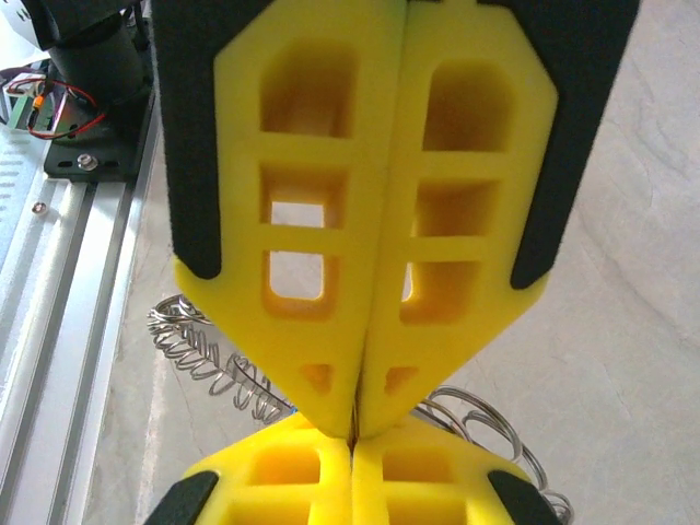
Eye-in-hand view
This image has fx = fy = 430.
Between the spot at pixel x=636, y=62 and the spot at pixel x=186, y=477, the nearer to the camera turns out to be the spot at pixel x=186, y=477.
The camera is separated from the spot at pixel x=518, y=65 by 2in.
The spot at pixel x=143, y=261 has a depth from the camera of 12in.
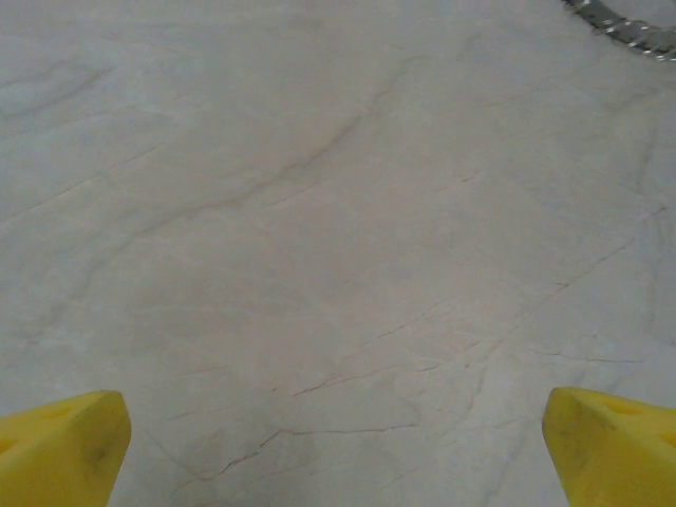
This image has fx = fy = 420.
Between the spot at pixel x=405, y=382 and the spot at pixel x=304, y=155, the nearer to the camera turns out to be the spot at pixel x=405, y=382.
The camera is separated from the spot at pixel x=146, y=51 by 10in.
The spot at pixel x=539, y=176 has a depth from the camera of 10in.
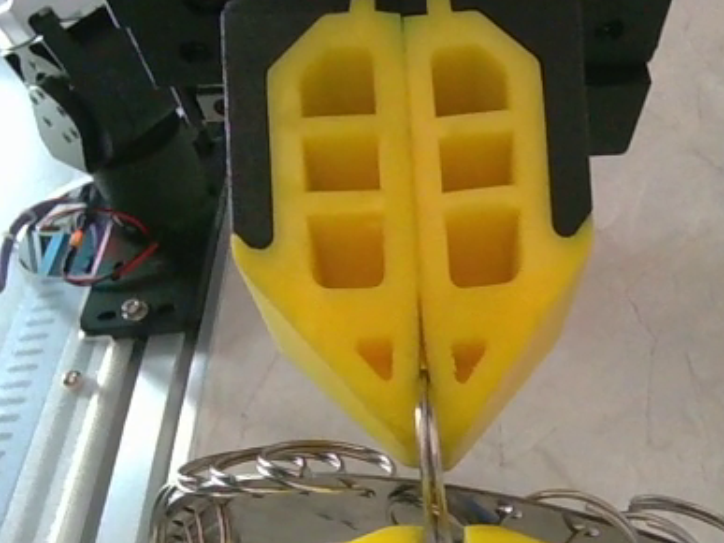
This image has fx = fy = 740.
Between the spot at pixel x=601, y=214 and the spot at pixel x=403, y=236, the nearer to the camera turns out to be the spot at pixel x=403, y=236.
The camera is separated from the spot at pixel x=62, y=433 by 15in.
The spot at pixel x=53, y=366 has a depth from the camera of 17in.
